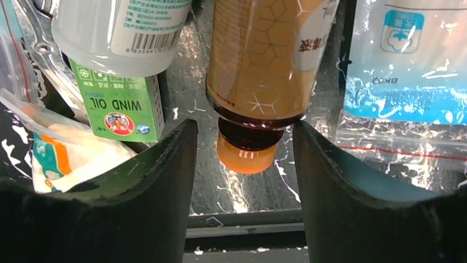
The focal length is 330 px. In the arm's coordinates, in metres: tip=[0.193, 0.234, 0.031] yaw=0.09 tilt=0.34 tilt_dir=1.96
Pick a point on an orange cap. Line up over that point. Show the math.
Orange cap: at (242, 161)
Where the gripper would land: (246, 130)
Offset right in the picture: about -0.001 m
Offset up in the picture: about -0.009 m
Picture right, in the arm's axes = (cos(yaw), sin(yaw)) = (cos(0.09), sin(0.09)) = (0.996, 0.090)
Picture up, in the arm's axes = (-sin(yaw), cos(yaw)) = (-0.090, 0.996)
Move = offset right * picture right + offset up * picture up = -0.001 * (0.996, 0.090) + (-0.009) * (-0.090, 0.996) = (0.000, -0.009) m
Goal = tip + move = (0.193, 0.234) + (0.000, -0.009) = (0.193, 0.225) m
Length of the move = sqrt(0.000^2 + (-0.009)^2) = 0.009 m
Already lined up (within 0.02 m)? 0.009 < 0.02, so yes
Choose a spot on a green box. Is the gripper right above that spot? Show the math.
Green box: at (124, 105)
Where the gripper would land: (246, 130)
Offset right in the picture: about -0.060 m
Offset up in the picture: about 0.006 m
Picture right, in the arm's axes = (cos(yaw), sin(yaw)) = (cos(0.09), sin(0.09)) = (0.996, 0.090)
Picture up, in the arm's axes = (-sin(yaw), cos(yaw)) = (-0.090, 0.996)
Move = offset right * picture right + offset up * picture up = -0.060 * (0.996, 0.090) + 0.006 * (-0.090, 0.996) = (-0.060, 0.001) m
Goal = tip + move = (0.193, 0.234) + (-0.060, 0.001) = (0.133, 0.235) m
Length of the move = sqrt((-0.060)^2 + 0.001^2) = 0.060 m
Lined up (within 0.02 m)? 0.060 >= 0.02, so no
